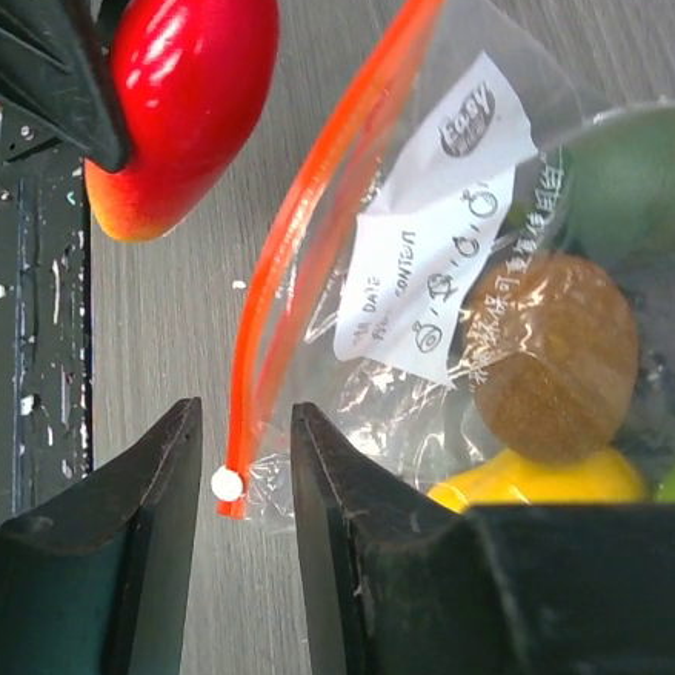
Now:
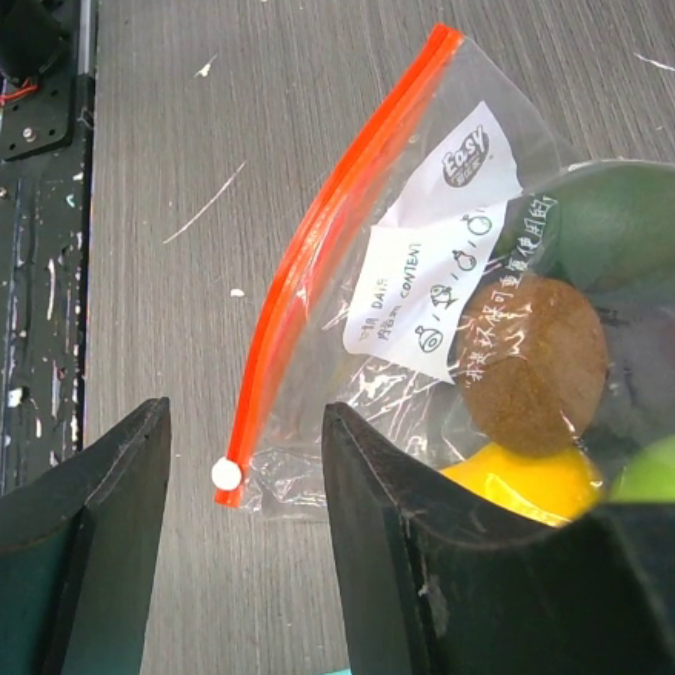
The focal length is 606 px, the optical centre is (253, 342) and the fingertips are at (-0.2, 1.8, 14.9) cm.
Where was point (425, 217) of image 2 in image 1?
[421, 197]
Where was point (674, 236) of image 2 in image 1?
out of view
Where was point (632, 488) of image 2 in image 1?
[674, 495]
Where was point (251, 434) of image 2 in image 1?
[248, 440]
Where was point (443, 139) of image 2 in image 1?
[438, 102]
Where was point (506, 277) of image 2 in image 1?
[513, 260]
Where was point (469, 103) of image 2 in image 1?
[467, 56]
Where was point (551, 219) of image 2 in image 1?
[564, 189]
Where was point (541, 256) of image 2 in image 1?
[554, 233]
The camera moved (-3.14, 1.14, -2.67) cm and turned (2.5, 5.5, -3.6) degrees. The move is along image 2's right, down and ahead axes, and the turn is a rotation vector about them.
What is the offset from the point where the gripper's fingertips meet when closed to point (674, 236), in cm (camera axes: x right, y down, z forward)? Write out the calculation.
Match in image 1: out of view, so can't triangulate
Depth by eye ~ 25.4 cm
Right of the camera ~ 17.9 cm
Down from the camera ~ -4.5 cm
From the fingertips = (right, down, depth) - fingertips = (17.9, -4.5, 25.4) - (-0.2, 1.8, 14.9) = (18.1, -6.3, 10.5) cm
Would closing now pinch that exact spot? no
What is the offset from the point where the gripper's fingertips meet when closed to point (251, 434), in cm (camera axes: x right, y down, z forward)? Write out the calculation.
Match in image 1: (248, 440)
Lens distortion: small
With the camera's turn undone = (248, 440) rotated by (-2.5, -5.5, 3.6) degrees = (182, 466)
Shift in x = 182 - 251 = -69 px
Pixels from centre = 182 - 253 = -71 px
Depth = (focal length * move right - pixels from centre * move ahead) / shift = (606 * (-3.14) - (-71) * (-2.67)) / (-69) = (-1902.84 - 189.57) / (-69) = -2092.41 / (-69) = 30.3 cm
Right of the camera = (x - centre x) * depth / focal length = (251 - 253) * 30.3 / 606 = -0.1 cm
Down from the camera = (y - centre y) * depth / focal length = (434 - 342) * 30.3 / 606 = 4.6 cm
From the fingertips = (right, down, depth) - fingertips = (-0.1, 4.6, 30.3) - (-0.2, 1.8, 14.9) = (0.1, 2.8, 15.4) cm
Would closing now pinch that exact spot? no
